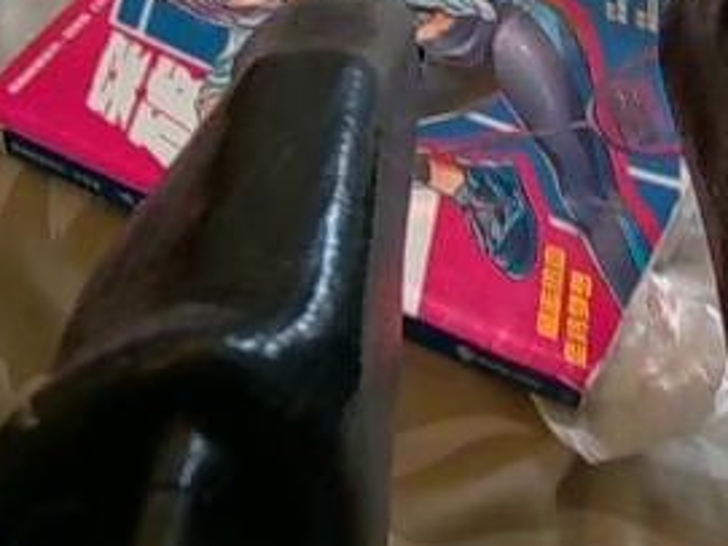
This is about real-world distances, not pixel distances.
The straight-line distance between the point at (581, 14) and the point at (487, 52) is 3.5 cm.
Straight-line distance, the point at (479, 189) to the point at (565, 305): 4.6 cm.
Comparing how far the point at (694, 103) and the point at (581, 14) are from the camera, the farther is the point at (581, 14).
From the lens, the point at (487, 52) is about 35.0 cm away.
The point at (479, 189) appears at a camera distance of 32.1 cm.
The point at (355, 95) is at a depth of 7.6 cm.
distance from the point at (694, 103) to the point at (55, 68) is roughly 30.0 cm
